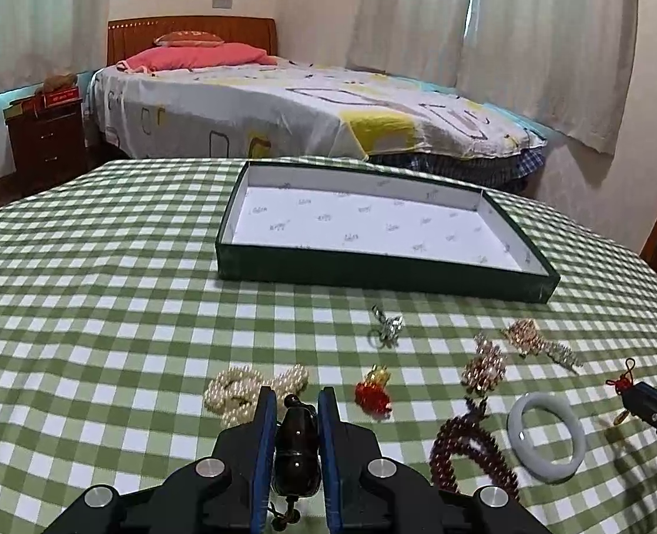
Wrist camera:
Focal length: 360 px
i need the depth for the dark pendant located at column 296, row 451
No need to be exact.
Depth: 10 centimeters.

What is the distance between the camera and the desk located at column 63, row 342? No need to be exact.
Looks like 20 centimeters.

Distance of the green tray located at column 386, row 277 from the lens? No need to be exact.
The depth is 30 centimeters.

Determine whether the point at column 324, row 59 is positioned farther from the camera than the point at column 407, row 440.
yes

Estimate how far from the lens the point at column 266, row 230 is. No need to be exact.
Approximately 36 centimeters.

